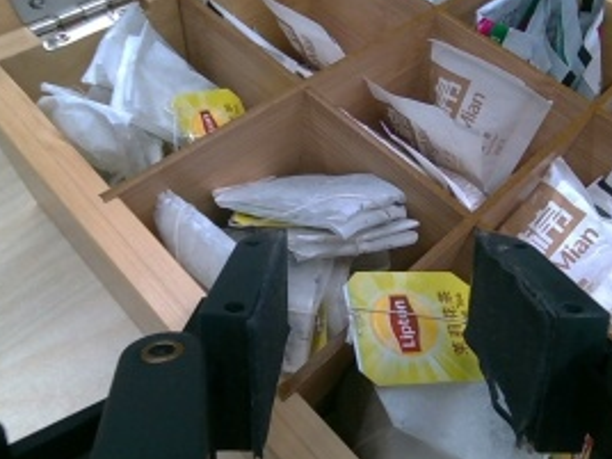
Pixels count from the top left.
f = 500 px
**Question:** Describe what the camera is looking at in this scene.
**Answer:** The camera looks down into a wooden box divided into compartments that hold tea bags and paper packets. Two black gripper jaws are in the foreground, on either side of a yellow Lipton tag. A metal hinge is fixed to the edge of the box, and a pale surface shows on the left.

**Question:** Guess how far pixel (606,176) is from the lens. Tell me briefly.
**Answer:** Along the camera's viewing axis, pixel (606,176) is 6.6 inches out.

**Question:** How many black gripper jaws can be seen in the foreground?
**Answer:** Two jaws

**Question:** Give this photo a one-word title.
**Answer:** Tea

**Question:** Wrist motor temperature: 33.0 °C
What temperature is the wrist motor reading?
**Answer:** 33.0 °C

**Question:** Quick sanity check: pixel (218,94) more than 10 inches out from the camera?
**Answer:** no

